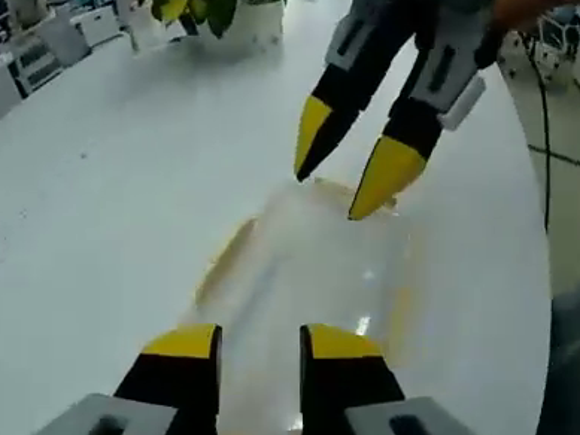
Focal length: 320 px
Question: What's the depth to the surface at (15,122)?
(a) 2314 mm
(b) 1434 mm
(c) 889 mm
(d) 551 mm
Answer: d

Question: Does the white round table at (58,212) lie beyond 100 mm of the camera?
(a) Yes
(b) No
Answer: a

Question: When you look at this picture and think about how far things are from the camera, which would you say is nearer, the surface at (448,321) or the surface at (169,288)?
(a) the surface at (169,288)
(b) the surface at (448,321)
Answer: b

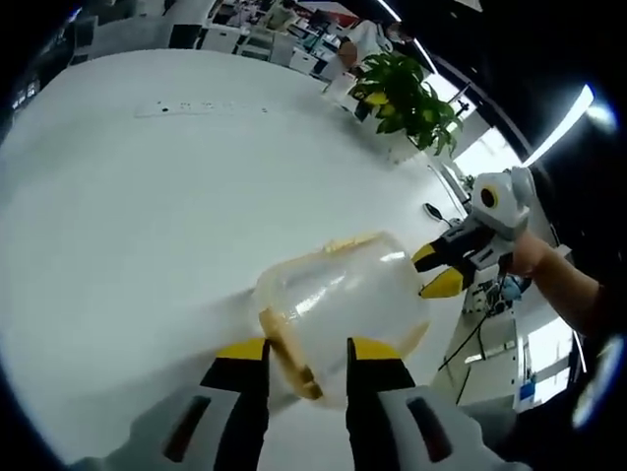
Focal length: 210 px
Question: What's the depth to the surface at (252,219)?
(a) 225 mm
(b) 328 mm
(c) 478 mm
Answer: a

Question: Does the green potted plant at (407,98) lie beyond 1000 mm of the camera?
(a) No
(b) Yes
Answer: a

Question: When you look at this picture and think about how far things are from the camera, which would you say is nearer, the surface at (442,277) or the surface at (307,409)?
(a) the surface at (442,277)
(b) the surface at (307,409)
Answer: b

